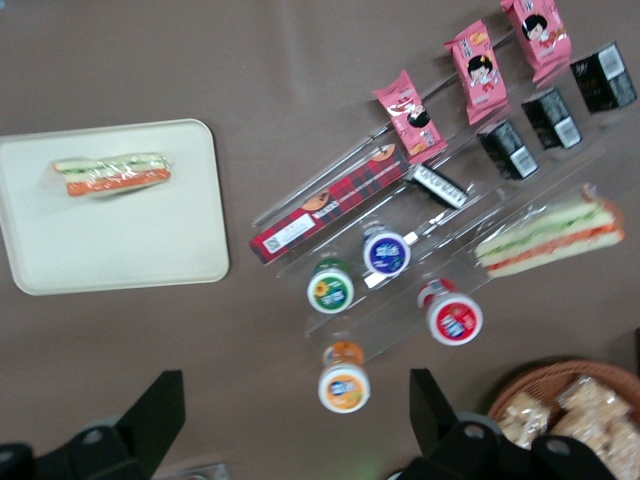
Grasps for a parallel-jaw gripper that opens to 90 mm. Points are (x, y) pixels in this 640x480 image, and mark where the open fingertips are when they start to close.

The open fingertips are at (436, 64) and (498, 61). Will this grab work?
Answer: Yes

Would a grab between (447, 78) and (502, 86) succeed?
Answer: No

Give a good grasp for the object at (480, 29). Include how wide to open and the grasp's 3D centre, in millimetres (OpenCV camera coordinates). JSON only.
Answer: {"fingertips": [[446, 91], [502, 69]], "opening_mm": 85, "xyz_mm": [216, -230, 550]}

